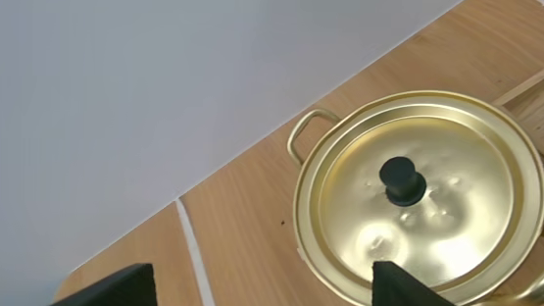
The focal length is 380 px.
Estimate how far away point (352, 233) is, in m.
0.271
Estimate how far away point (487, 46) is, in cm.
38.2
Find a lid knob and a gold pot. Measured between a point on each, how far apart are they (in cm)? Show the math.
Lid knob: at (405, 182), depth ~ 24.2 cm
Gold pot: at (426, 180), depth ~ 26.0 cm
Gap in the image plane ~ 2.0 cm
Depth gap = 26.0 - 24.2 = 1.8 cm
Distance = sqrt(gap in the image plane**2 + depth gap**2) = sqrt(2.0**2 + 1.8**2) = 2.7 cm
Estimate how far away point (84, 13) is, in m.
0.287
